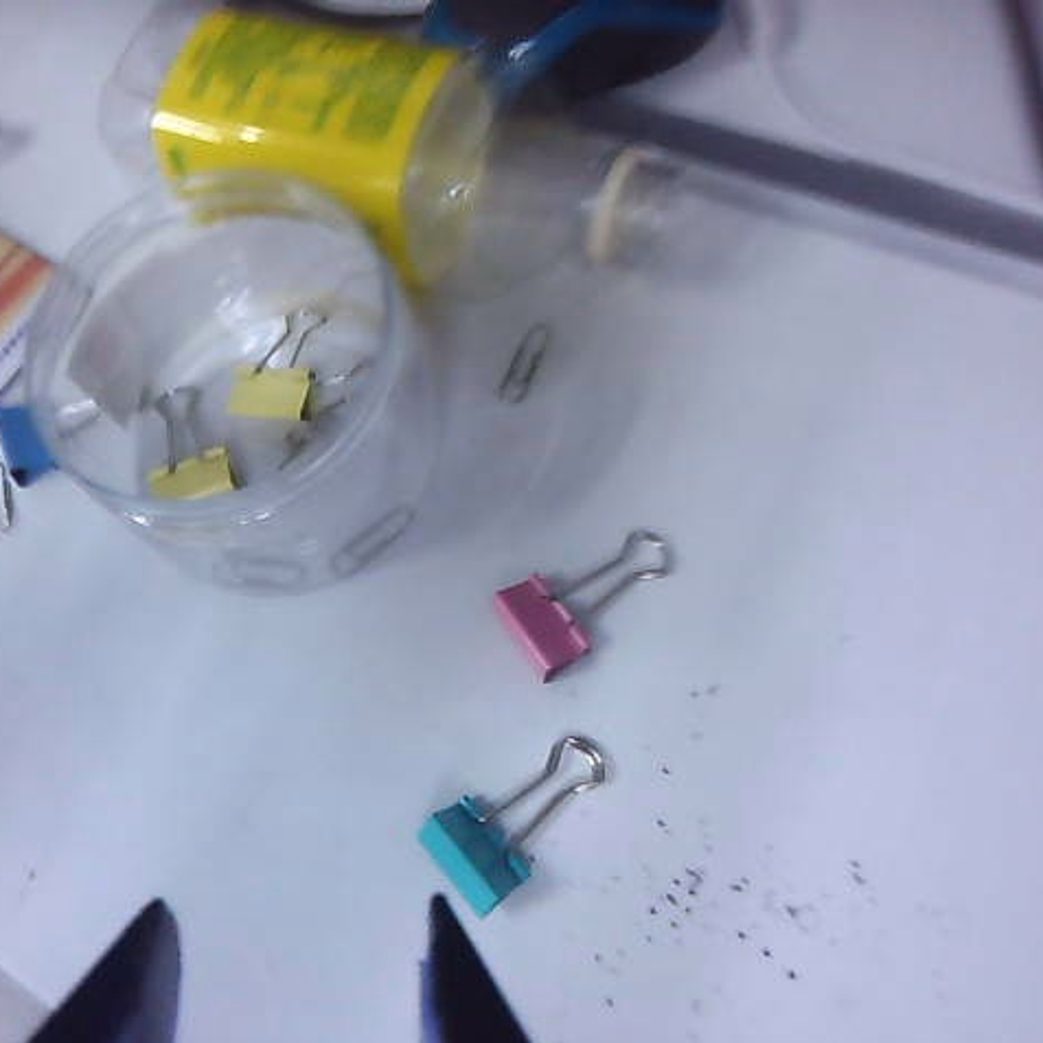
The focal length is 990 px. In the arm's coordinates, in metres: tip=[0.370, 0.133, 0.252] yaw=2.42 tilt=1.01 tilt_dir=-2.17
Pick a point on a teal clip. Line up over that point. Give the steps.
Teal clip: at (483, 860)
Going straight down, the gripper lands at: (496, 970)
Error right in the image ≈ -0.001 m
Error up in the image ≈ 0.024 m
Image right, in the arm's axes = (cos(yaw), sin(yaw)) = (cos(2.42), sin(2.42)) = (-0.751, 0.661)
Image up, in the arm's axes = (-sin(yaw), cos(yaw)) = (-0.661, -0.751)
Move = error right * image right + error up * image up = -0.001 * (-0.751, 0.661) + 0.024 * (-0.661, -0.751) = (-0.015, -0.019) m
Goal = tip + move = (0.370, 0.133) + (-0.015, -0.019) = (0.355, 0.114) m
Length of the move = sqrt((-0.015)^2 + (-0.019)^2) = 0.024 m
Already lined up (within 0.02 m)? 0.024 >= 0.02, so no
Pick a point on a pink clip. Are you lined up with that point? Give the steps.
Pink clip: at (535, 614)
Going straight down, the gripper lands at: (496, 970)
Error right in the image ≈ 0.014 m
Error up in the image ≈ 0.087 m
Image right, in the arm's axes = (cos(yaw), sin(yaw)) = (cos(2.42), sin(2.42)) = (-0.751, 0.661)
Image up, in the arm's axes = (-sin(yaw), cos(yaw)) = (-0.661, -0.751)
Move = error right * image right + error up * image up = 0.014 * (-0.751, 0.661) + 0.087 * (-0.661, -0.751) = (-0.068, -0.056) m
Goal = tip + move = (0.370, 0.133) + (-0.068, -0.056) = (0.302, 0.077) m
Length of the move = sqrt((-0.068)^2 + (-0.056)^2) = 0.088 m
Lined up (within 0.02 m)? 0.088 >= 0.02, so no
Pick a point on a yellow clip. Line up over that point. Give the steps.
Yellow clip: at (264, 393)
Going straight down, the gripper lands at: (496, 970)
Error right in the image ≈ -0.064 m
Error up in the image ≈ 0.158 m
Image right, in the arm's axes = (cos(yaw), sin(yaw)) = (cos(2.42), sin(2.42)) = (-0.751, 0.661)
Image up, in the arm's axes = (-sin(yaw), cos(yaw)) = (-0.661, -0.751)
Move = error right * image right + error up * image up = -0.064 * (-0.751, 0.661) + 0.158 * (-0.661, -0.751) = (-0.056, -0.161) m
Goal = tip + move = (0.370, 0.133) + (-0.056, -0.161) = (0.314, -0.028) m
Length of the move = sqrt((-0.056)^2 + (-0.161)^2) = 0.170 m
Already lined up (within 0.02 m)? 0.170 >= 0.02, so no
